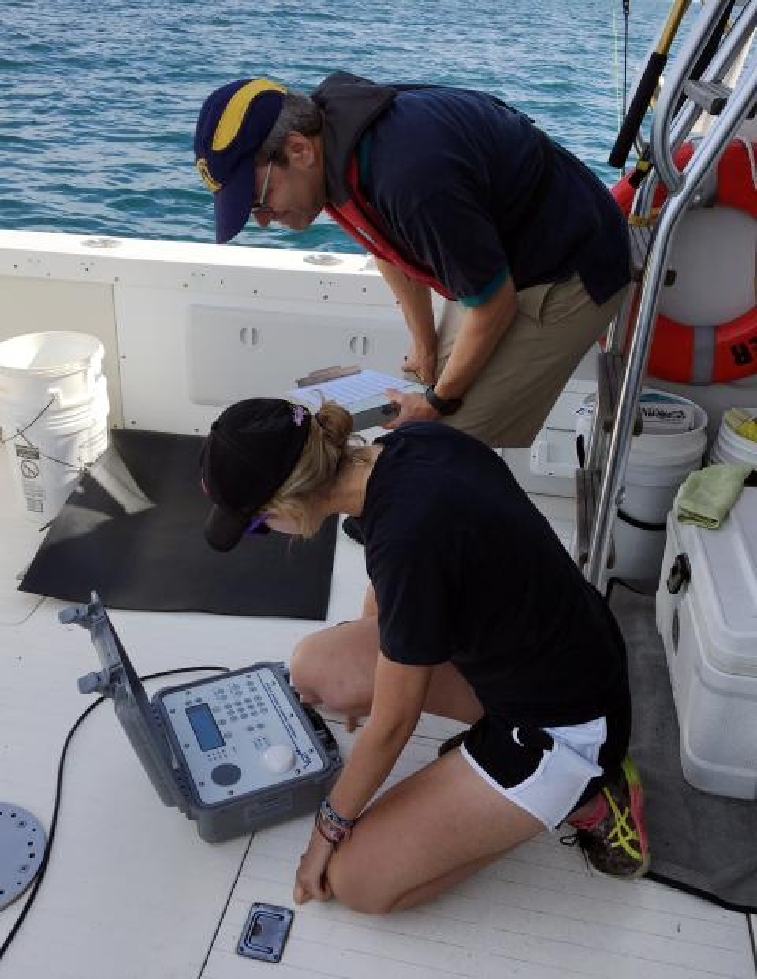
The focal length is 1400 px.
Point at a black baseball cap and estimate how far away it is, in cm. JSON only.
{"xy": [249, 462], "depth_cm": 192.6}
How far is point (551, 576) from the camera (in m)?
2.00
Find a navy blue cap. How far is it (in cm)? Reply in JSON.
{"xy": [234, 147], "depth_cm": 215.5}
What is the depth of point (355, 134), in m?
2.15
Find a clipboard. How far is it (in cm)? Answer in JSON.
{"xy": [354, 393], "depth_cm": 270.2}
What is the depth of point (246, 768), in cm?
229.1
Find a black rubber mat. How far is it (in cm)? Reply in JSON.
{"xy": [167, 543], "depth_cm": 301.6}
